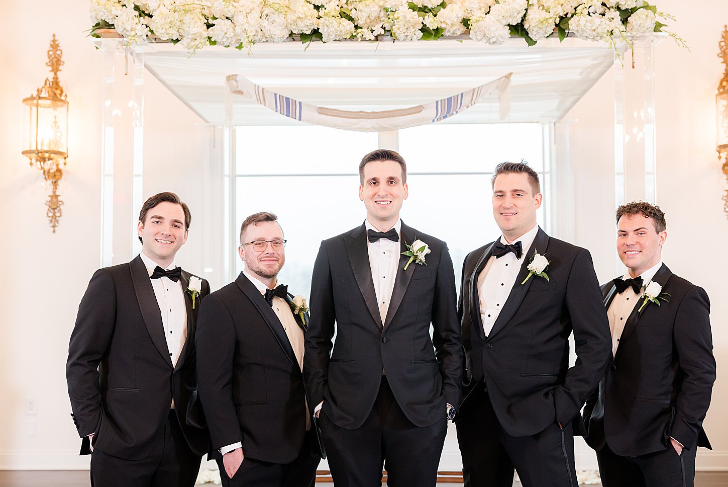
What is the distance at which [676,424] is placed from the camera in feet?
8.54

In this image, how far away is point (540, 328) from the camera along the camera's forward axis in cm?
260

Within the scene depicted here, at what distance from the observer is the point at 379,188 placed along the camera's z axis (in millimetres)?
2645

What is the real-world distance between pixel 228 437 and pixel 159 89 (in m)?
3.54

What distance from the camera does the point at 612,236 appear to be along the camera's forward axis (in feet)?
16.1

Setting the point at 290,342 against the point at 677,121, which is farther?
the point at 677,121

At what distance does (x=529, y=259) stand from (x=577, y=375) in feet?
1.76

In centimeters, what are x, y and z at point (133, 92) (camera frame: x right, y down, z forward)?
(-133, -87, 342)

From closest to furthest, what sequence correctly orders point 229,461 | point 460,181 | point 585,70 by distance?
point 229,461
point 585,70
point 460,181

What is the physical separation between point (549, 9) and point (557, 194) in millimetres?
1930

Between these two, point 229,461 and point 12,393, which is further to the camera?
point 12,393

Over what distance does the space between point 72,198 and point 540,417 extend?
167 inches

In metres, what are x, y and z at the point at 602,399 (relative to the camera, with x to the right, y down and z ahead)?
(1.14, 0.74, 2.83)

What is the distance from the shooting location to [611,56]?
3.51m

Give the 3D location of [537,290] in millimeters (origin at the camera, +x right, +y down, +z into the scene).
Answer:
(765, 205, 2619)

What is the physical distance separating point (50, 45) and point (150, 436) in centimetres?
396

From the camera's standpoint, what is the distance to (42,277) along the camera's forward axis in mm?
5006

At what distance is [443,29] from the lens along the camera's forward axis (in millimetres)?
3254

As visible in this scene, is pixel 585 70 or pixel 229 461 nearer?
pixel 229 461

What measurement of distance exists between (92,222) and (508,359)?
3.87m

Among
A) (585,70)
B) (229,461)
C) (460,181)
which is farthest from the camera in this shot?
(460,181)

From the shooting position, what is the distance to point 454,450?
4.77 m

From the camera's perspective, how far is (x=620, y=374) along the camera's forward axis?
2.78 meters
